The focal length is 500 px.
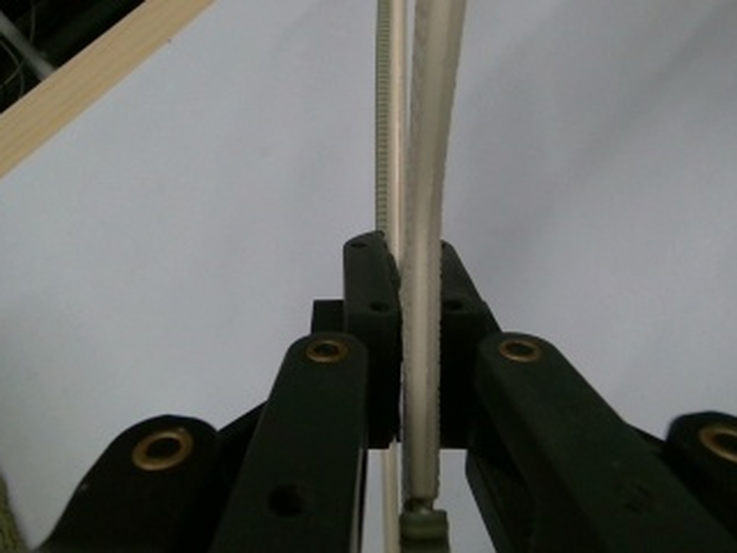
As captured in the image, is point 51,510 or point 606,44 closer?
point 51,510

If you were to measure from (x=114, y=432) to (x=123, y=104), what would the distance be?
217 millimetres

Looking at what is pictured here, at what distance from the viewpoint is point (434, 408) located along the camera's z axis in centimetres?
7.8

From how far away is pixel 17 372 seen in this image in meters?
0.25

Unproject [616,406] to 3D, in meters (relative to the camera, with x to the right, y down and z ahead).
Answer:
(0.091, 0.048, 0.184)

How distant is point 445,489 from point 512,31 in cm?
24.5

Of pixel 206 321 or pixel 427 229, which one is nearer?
pixel 427 229

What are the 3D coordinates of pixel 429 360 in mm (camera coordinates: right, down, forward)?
(9, 13, 78)

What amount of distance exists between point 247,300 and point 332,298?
0.04 metres

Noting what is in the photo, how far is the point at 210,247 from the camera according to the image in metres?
0.26

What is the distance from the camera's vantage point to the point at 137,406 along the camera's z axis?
22.7 centimetres

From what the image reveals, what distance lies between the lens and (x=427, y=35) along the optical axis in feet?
0.21

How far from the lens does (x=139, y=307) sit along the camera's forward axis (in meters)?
0.25

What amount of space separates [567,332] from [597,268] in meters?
0.03

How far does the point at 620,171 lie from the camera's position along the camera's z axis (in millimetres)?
228

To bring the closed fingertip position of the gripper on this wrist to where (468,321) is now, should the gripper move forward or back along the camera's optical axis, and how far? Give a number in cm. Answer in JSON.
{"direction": "back", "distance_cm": 2.6}

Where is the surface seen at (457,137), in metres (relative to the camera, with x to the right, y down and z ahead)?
(0.045, -0.071, 0.256)

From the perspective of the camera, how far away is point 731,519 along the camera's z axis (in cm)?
5.4

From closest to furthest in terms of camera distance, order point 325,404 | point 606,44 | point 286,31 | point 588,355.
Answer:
point 325,404 → point 588,355 → point 606,44 → point 286,31

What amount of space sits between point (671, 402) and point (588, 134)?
12.8 cm

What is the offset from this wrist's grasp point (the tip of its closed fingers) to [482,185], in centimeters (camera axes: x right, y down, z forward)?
(4.6, -5.0, 12.7)

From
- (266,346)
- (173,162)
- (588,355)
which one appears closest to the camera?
(588,355)

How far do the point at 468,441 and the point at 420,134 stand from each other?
5.2 centimetres

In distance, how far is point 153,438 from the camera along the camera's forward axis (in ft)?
0.20

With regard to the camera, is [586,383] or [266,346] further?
[266,346]

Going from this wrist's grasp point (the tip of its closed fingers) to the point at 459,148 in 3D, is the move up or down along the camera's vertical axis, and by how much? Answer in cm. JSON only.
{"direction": "up", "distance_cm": 7.1}

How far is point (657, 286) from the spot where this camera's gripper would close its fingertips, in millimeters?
138
